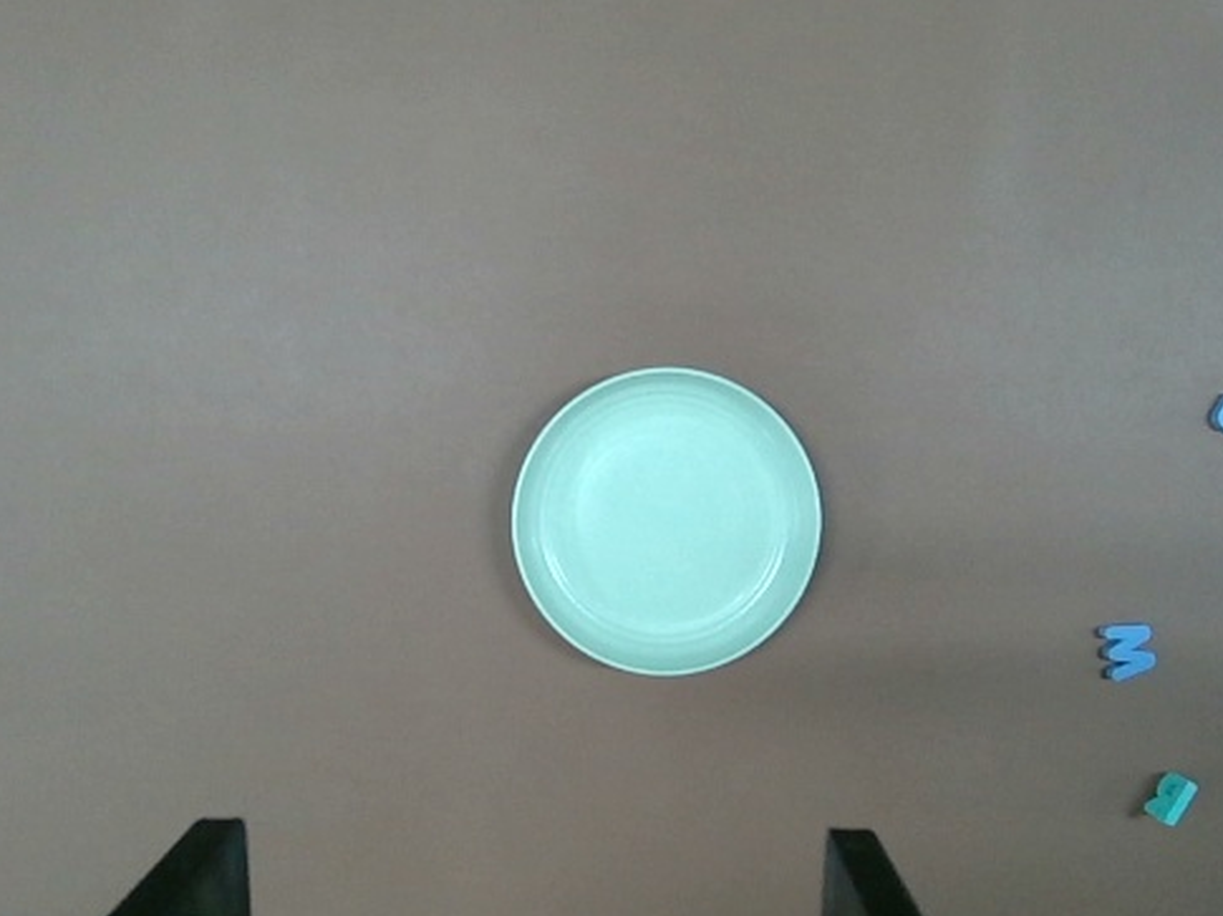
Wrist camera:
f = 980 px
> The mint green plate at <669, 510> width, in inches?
7.9 inches
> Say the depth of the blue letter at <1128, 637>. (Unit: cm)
Close to 66.8 centimeters.
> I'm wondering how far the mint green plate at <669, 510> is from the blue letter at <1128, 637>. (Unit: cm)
Looks like 32.9 centimeters.
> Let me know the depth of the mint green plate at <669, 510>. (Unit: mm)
Estimated at 655 millimeters.
